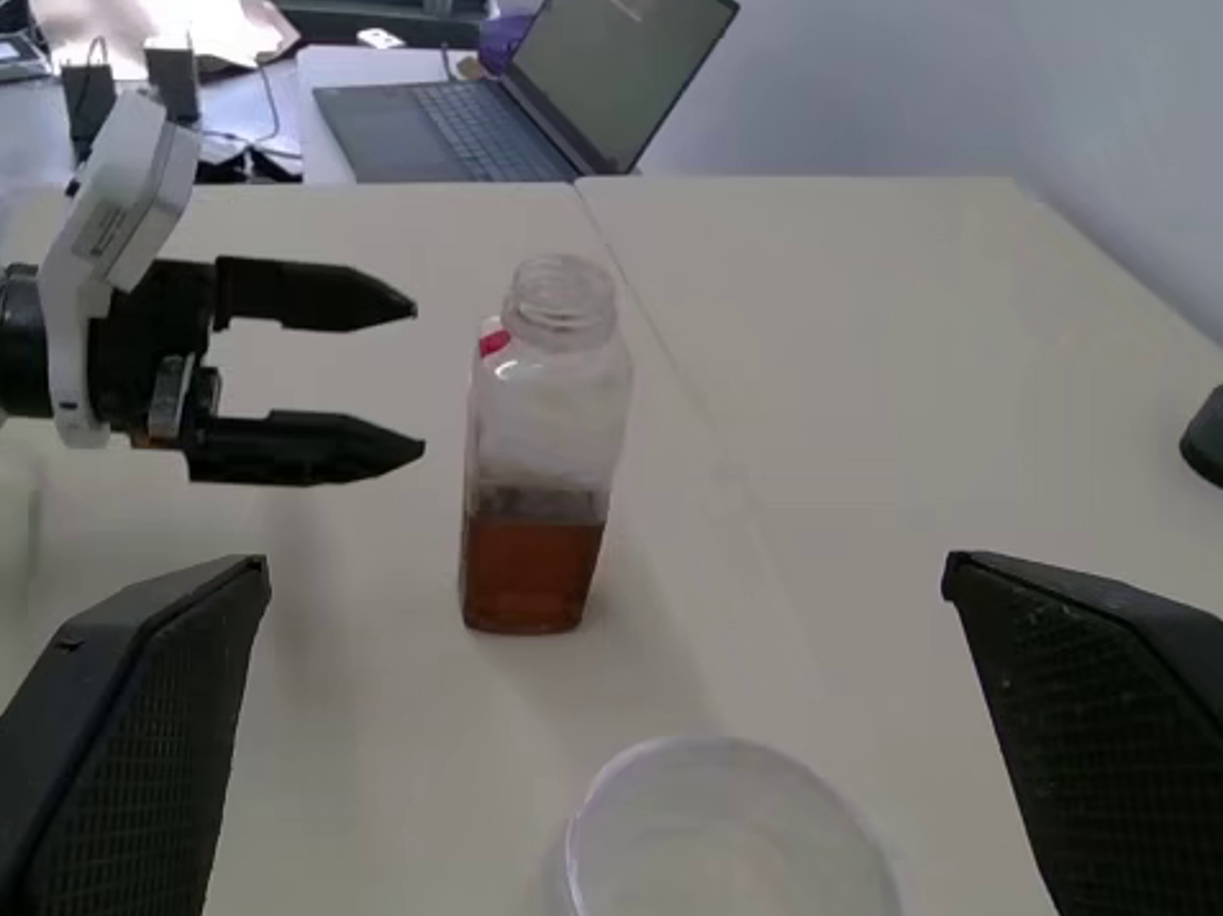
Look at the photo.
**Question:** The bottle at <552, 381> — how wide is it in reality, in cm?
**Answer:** About 5.3 centimeters, judging by the image.

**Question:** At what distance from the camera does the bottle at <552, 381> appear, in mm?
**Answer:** 338 millimeters.

